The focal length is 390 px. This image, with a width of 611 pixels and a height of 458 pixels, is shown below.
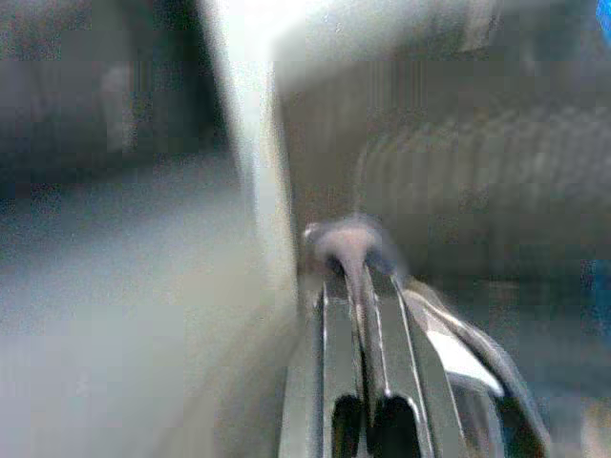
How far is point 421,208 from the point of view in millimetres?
391

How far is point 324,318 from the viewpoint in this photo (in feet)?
0.269

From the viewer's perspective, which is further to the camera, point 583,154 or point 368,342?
point 583,154

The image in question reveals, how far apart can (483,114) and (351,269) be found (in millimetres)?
329

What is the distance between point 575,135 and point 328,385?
1.232ft

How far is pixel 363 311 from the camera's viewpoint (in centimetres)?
8.5

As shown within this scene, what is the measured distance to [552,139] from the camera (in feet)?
1.145

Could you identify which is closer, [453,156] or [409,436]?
[409,436]

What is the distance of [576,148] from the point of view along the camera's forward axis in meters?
0.344

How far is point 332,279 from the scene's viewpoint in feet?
0.310

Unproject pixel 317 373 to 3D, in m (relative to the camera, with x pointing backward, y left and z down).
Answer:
(-0.071, -0.001, 0.027)

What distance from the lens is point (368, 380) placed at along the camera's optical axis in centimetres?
7.2

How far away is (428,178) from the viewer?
15.13 inches

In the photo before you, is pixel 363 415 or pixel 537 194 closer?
pixel 363 415

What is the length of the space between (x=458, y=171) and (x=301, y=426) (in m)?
0.356

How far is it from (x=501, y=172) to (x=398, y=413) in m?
0.352

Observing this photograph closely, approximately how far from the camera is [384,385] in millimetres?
69

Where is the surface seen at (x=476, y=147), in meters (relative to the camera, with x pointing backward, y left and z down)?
(-0.368, -0.158, -0.078)

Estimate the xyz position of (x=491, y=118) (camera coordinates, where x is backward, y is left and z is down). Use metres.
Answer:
(-0.363, -0.170, -0.104)

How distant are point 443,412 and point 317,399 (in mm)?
21
